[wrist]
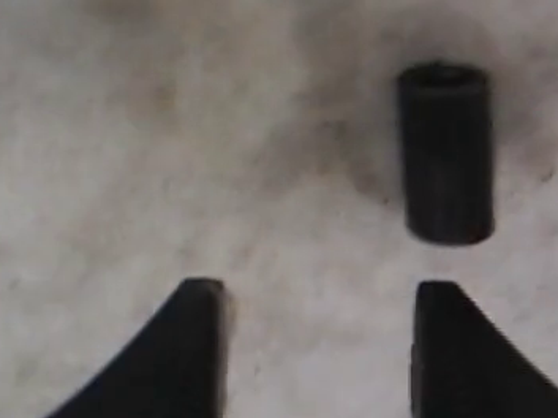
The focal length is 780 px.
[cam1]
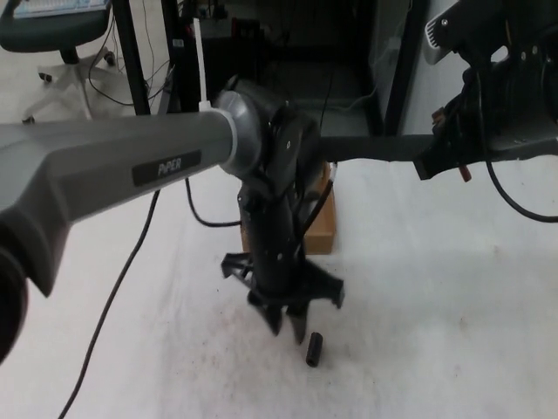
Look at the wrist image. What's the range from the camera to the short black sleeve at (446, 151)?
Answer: 15 cm
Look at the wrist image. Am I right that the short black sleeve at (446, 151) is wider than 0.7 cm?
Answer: Yes
